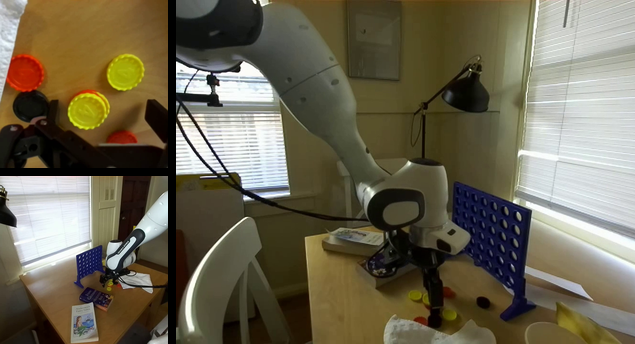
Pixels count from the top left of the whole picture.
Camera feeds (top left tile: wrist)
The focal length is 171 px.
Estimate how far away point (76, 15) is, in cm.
12.9
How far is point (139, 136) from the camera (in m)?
0.181
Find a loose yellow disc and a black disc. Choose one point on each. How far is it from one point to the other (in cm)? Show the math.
Loose yellow disc: at (125, 72), depth ~ 14.6 cm
Black disc: at (31, 106), depth ~ 15.2 cm
Offset in the image plane ~ 8.7 cm
Depth offset = 15.2 - 14.6 = 0.6 cm
Total distance = sqrt(offset in the image plane**2 + depth offset**2) = sqrt(8.7**2 + 0.6**2) = 8.7 cm
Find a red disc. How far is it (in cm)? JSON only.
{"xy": [25, 72], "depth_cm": 14.0}
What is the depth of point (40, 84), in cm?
15.0
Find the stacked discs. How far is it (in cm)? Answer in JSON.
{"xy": [87, 111], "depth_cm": 14.6}
